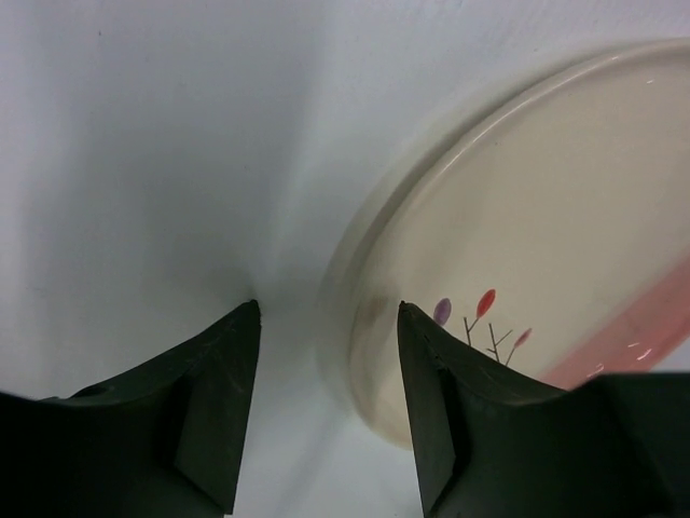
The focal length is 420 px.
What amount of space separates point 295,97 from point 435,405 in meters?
0.083

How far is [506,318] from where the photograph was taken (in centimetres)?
18.3

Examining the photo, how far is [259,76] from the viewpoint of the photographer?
106 mm

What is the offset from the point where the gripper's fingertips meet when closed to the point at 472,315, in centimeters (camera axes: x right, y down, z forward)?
(5.8, 0.5, 2.6)

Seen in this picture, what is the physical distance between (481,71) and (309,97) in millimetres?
51

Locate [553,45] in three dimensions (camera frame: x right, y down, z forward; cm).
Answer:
(6.0, -6.3, 12.3)

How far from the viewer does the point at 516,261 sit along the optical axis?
16.5cm

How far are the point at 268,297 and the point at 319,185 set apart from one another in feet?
0.144

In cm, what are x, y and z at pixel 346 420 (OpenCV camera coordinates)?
(-0.1, 7.5, 19.7)

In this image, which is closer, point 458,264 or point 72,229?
point 72,229

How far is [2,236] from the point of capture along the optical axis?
0.359 ft

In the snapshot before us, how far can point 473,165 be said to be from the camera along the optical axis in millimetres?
135

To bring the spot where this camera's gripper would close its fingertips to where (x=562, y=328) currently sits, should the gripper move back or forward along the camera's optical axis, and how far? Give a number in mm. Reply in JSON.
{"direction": "forward", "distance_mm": 51}

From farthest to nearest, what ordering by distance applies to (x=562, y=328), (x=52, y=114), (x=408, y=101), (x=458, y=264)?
(x=562, y=328) > (x=458, y=264) > (x=408, y=101) > (x=52, y=114)

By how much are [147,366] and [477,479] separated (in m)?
0.068

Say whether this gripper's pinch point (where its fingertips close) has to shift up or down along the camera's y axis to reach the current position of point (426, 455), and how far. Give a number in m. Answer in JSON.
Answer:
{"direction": "down", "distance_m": 0.028}

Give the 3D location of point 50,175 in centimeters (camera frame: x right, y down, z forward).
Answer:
(-7.5, -2.1, 10.5)

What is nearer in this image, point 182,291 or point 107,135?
point 107,135

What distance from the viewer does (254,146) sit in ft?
0.379

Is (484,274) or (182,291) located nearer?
(182,291)

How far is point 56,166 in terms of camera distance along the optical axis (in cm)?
10.4

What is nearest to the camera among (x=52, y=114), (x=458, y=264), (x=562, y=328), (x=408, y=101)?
(x=52, y=114)

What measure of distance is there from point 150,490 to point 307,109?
3.67 inches

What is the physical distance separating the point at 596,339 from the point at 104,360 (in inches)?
8.73

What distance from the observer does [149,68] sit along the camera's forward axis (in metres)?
0.098

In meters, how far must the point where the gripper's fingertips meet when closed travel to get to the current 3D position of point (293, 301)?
0.013

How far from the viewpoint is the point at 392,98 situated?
0.390ft
